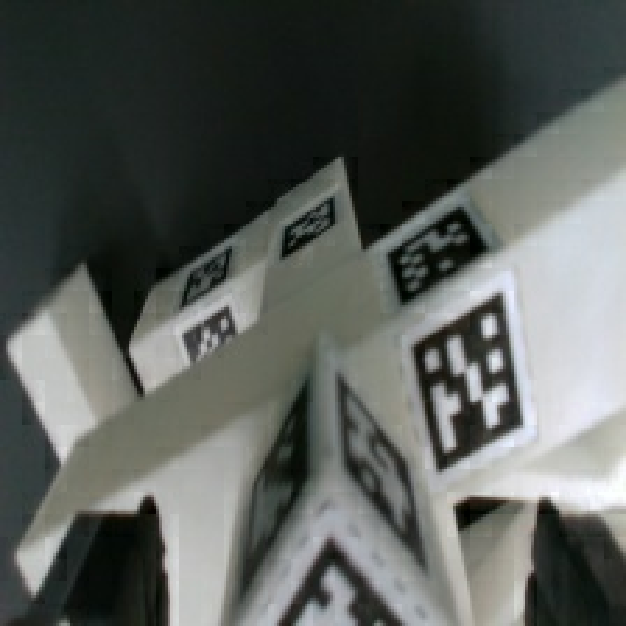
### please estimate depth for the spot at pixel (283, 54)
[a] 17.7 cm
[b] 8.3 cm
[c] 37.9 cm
a

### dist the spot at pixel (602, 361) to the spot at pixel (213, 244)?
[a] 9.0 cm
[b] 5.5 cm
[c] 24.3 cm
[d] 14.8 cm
d

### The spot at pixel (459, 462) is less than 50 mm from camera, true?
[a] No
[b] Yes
a

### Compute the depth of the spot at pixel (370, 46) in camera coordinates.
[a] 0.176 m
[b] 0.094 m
a

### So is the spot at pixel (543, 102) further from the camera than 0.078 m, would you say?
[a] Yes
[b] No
a

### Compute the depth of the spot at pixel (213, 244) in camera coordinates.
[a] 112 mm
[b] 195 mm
b

